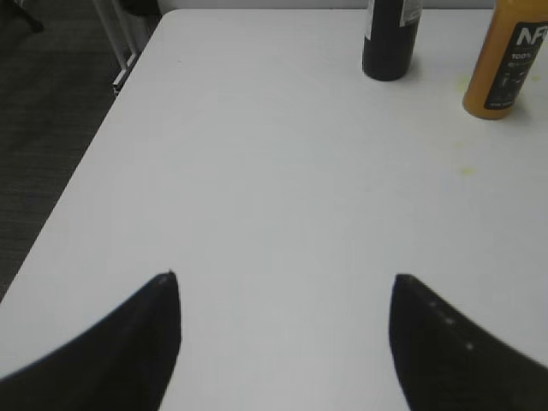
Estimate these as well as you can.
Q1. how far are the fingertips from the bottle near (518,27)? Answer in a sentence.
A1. The bottle near (518,27) sits 39.2 cm from the gripper's fingertips.

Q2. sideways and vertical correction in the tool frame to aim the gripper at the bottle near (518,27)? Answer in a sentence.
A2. The alignment correction needed for the bottle near (518,27) in gripper coordinates is 21.8 cm to the right and 7.6 cm up.

